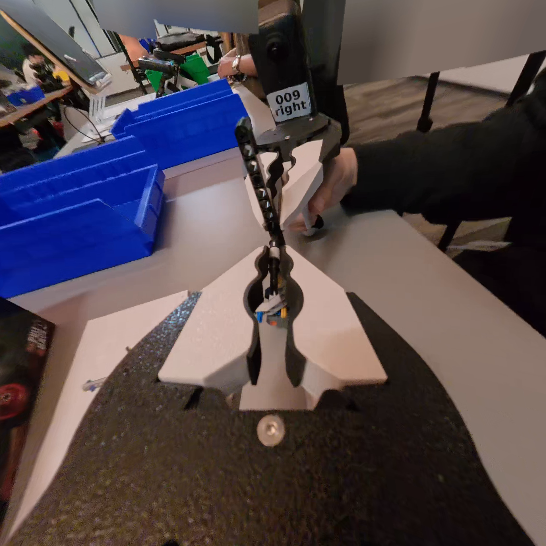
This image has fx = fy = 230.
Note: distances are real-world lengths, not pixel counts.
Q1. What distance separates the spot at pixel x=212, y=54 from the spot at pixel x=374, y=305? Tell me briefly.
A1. approx 326.4 centimetres

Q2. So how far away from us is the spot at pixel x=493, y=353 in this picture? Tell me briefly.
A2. Close to 17.9 centimetres.

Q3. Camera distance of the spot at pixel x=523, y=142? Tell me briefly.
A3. Depth: 23.5 centimetres.

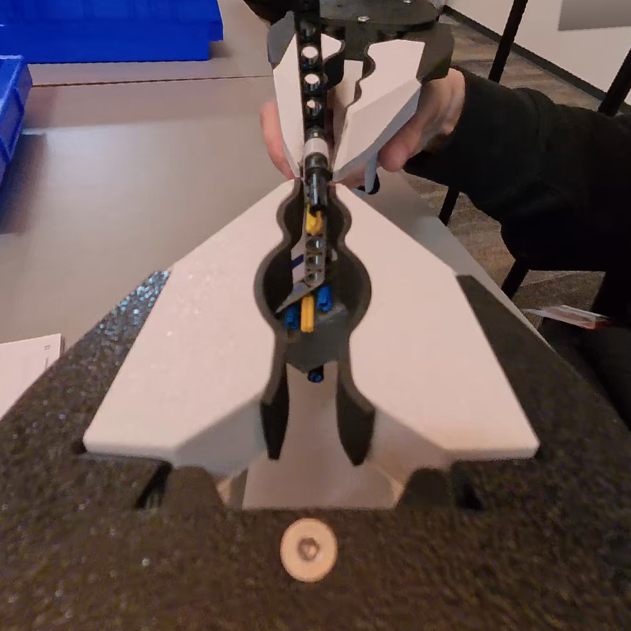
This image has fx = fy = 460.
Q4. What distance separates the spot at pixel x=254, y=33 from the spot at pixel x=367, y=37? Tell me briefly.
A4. approx 51.3 centimetres

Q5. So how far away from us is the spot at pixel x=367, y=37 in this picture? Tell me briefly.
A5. Close to 21.2 centimetres.

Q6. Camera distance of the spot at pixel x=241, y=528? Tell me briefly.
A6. Depth: 5.7 centimetres.

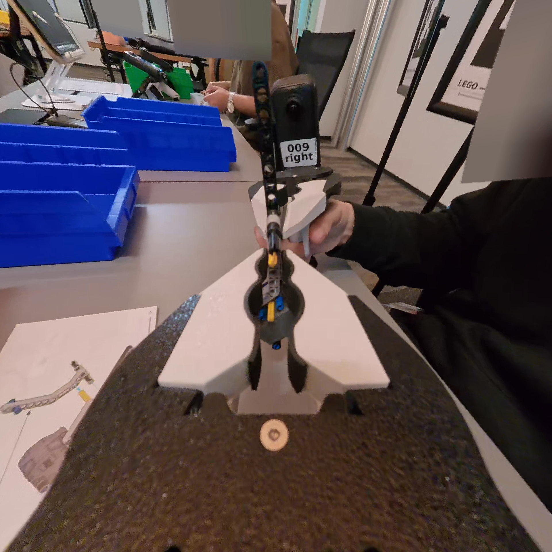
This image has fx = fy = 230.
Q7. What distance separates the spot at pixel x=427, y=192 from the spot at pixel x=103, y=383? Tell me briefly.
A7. approx 318.2 centimetres

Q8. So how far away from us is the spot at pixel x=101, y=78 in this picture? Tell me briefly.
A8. Close to 465.2 centimetres.

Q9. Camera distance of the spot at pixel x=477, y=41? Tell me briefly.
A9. Depth: 48.2 centimetres.

